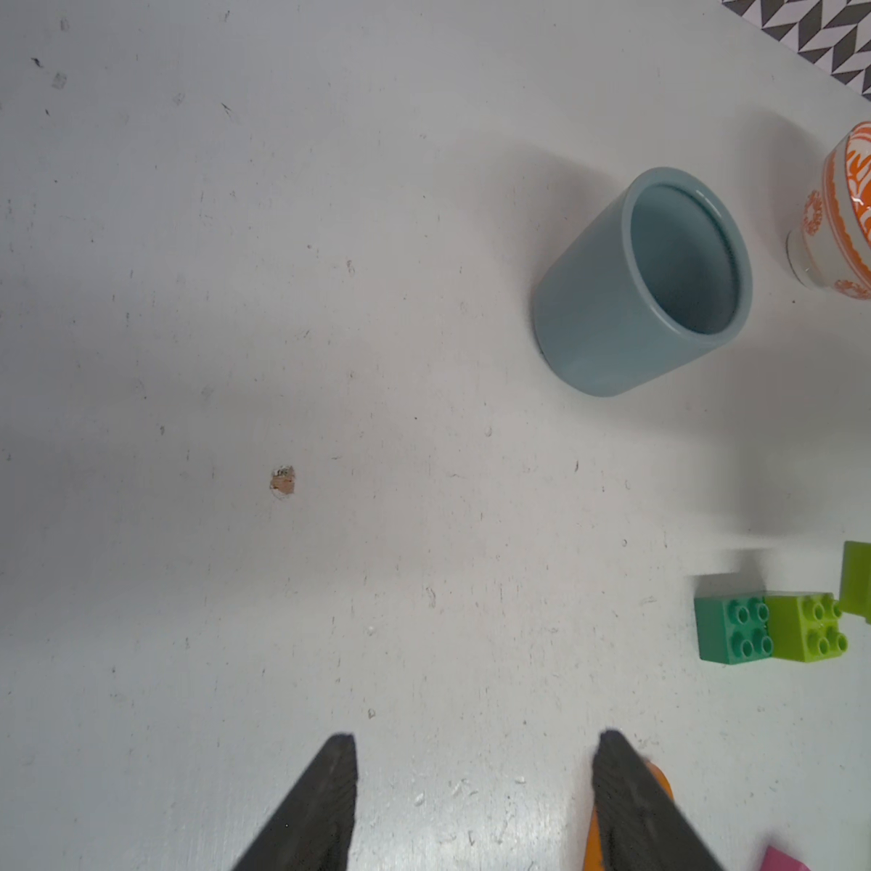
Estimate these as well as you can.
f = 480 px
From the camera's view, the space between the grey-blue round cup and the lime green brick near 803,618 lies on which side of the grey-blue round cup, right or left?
right
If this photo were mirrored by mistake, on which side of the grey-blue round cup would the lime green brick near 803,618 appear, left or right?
left
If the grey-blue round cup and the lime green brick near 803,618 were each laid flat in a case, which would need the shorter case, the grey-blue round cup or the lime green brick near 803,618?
the lime green brick
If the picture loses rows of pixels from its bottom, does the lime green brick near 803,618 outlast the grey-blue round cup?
no
